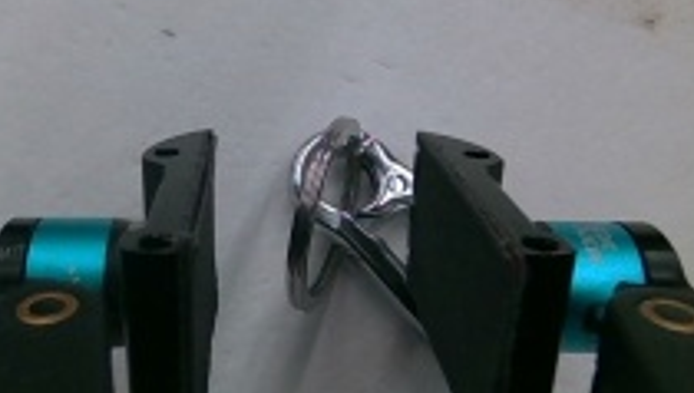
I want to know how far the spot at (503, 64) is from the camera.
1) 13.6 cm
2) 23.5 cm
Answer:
1
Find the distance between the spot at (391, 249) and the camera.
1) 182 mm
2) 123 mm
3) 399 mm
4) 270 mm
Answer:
2
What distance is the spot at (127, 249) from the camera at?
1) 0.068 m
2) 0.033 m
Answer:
1
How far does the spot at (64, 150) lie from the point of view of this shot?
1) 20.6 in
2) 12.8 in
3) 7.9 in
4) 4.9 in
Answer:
4
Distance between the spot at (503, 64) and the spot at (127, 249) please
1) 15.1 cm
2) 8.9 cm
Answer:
2
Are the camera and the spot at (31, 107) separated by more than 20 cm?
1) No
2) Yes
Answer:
1
